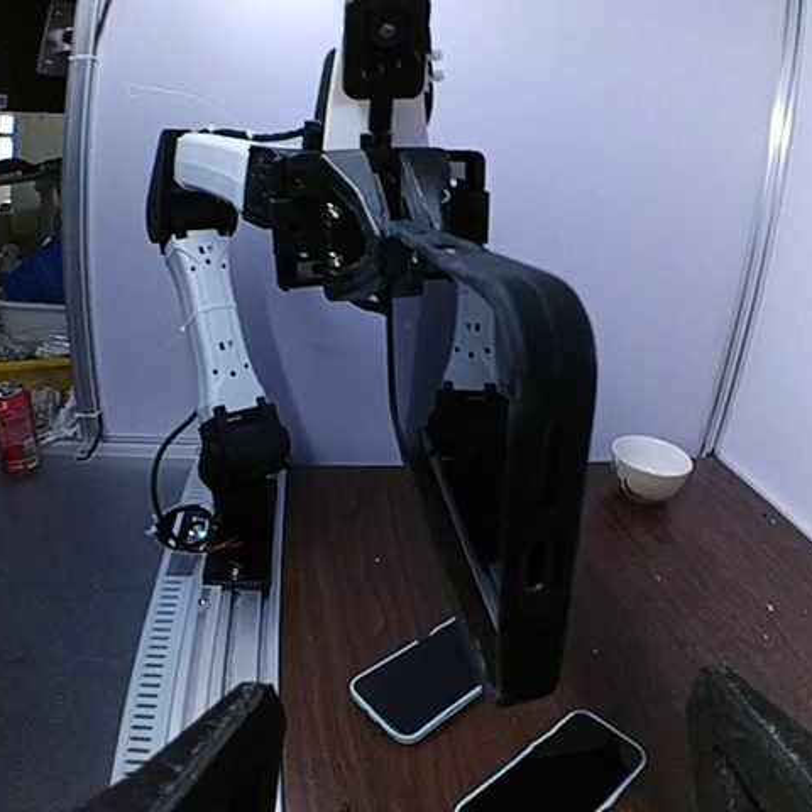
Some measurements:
Gust hitting the dark phone case located at (545,347) on its centre-facing side: would it move right or left in the photo?
[A] left
[B] right
-> B
If a crop mistakenly cut the part of the dark phone case located at (545,347) out of the photo, which half was kept, left or right?
[A] left
[B] right
-> A
